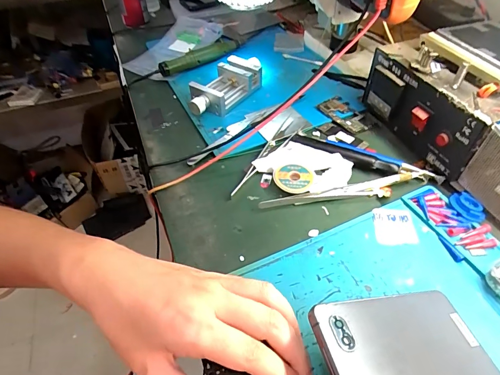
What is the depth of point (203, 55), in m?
0.526
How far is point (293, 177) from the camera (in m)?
0.356
